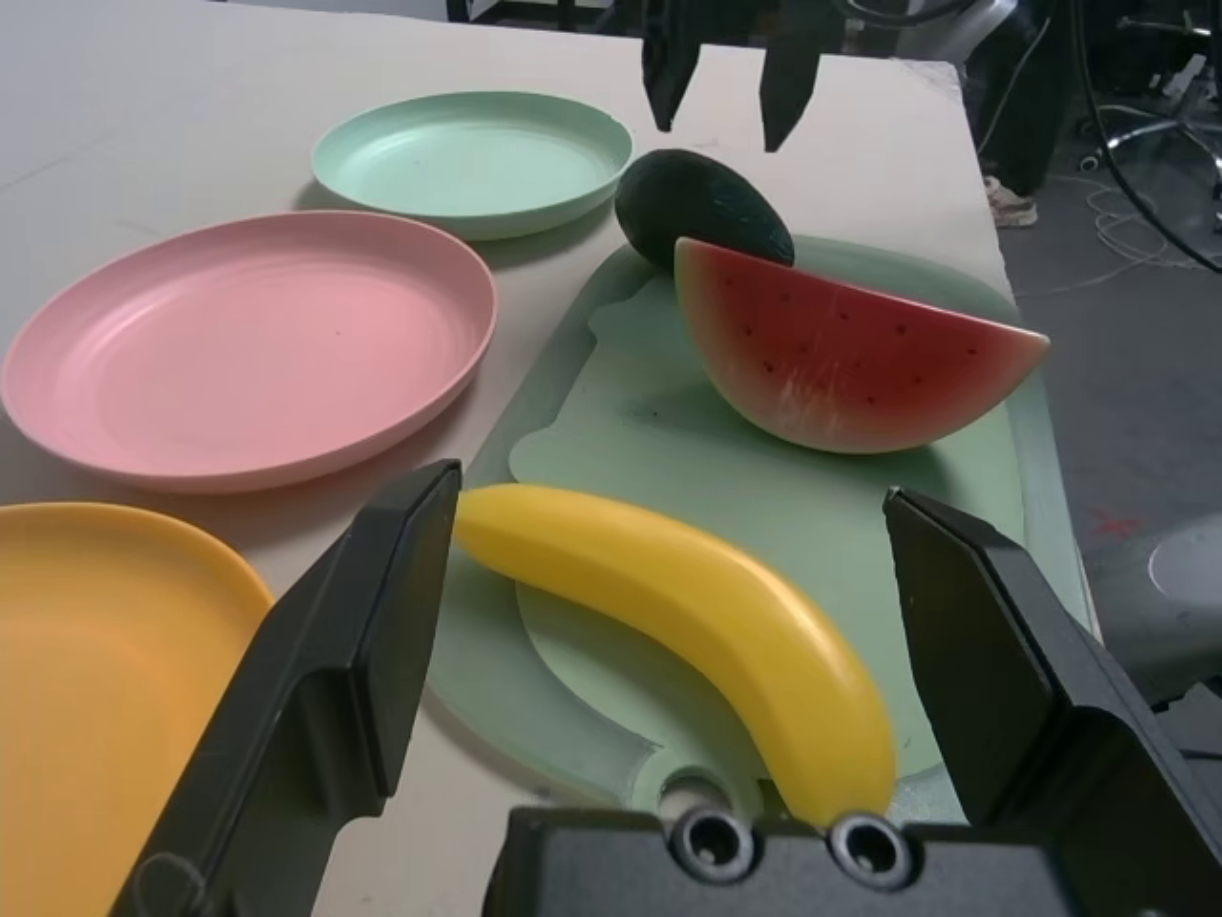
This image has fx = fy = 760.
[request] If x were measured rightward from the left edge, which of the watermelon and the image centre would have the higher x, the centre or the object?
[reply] The object
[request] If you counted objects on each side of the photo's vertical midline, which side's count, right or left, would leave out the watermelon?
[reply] Left
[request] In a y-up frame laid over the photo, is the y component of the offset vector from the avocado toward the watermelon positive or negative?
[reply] Negative
